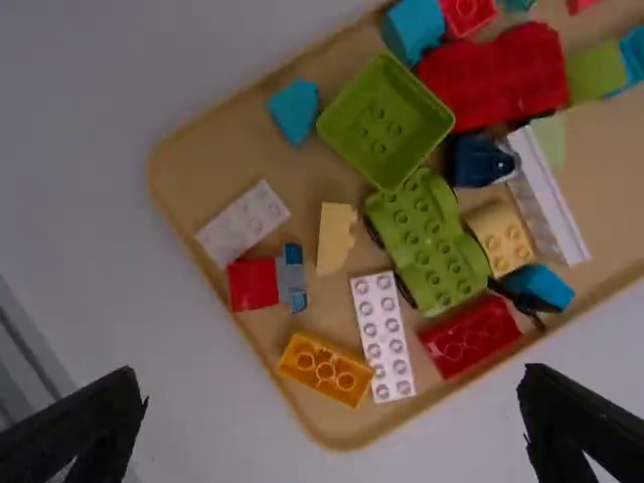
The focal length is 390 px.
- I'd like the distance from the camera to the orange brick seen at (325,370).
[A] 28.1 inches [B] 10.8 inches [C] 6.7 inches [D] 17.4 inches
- B
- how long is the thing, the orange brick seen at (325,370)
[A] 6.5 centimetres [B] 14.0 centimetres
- A
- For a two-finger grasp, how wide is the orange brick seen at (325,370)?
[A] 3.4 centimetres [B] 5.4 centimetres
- A
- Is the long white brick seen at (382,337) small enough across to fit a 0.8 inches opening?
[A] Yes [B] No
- B
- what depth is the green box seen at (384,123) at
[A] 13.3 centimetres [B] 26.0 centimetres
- B
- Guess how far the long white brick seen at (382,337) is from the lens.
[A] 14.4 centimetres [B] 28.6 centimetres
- B
